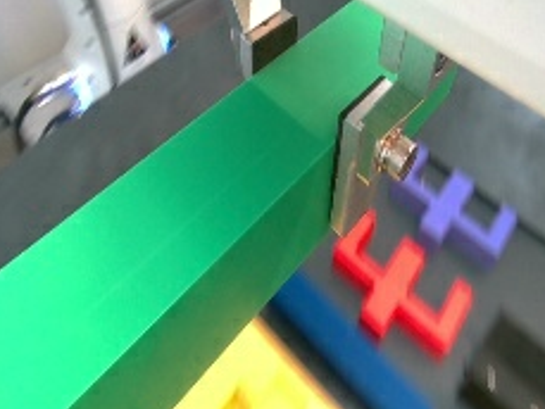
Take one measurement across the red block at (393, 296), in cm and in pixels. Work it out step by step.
Physical span ~ 10.3 cm
Opposite edges: (369, 327), (425, 256)
Span in pixels = sqrt((425 - 369)**2 + (327 - 256)**2) = 90 px
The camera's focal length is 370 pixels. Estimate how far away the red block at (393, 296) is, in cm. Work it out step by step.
Depth = focal length * physical span / span in pixels = 370 * 10.3 / 90 = 42.3 cm
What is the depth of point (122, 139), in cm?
41.5
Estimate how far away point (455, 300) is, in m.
0.43
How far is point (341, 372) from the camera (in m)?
0.39
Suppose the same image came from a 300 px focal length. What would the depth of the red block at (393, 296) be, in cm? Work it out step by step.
Depth = focal length * physical span / span in pixels = 300 * 10.3 / 90 = 34.3 cm
